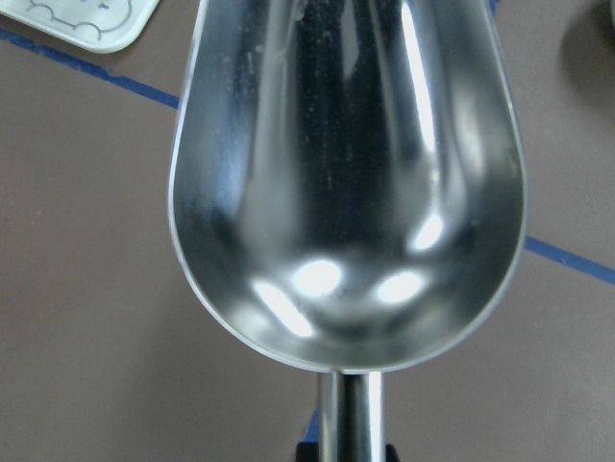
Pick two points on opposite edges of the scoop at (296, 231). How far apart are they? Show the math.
True size ≈ 7.9 cm
Edges: (172, 231), (524, 231)
Size in the image = 524 − 172 = 352 px
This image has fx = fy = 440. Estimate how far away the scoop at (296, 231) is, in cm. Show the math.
Depth = focal length × true size ÷ size in the image = 440 × 7.9 ÷ 352 = 9.9 cm
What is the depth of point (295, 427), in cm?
30.2
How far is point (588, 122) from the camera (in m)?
0.328
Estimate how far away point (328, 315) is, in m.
0.098
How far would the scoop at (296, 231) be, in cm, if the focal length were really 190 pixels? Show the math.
Depth = focal length × true size ÷ size in the image = 190 × 7.9 ÷ 352 = 4.3 cm
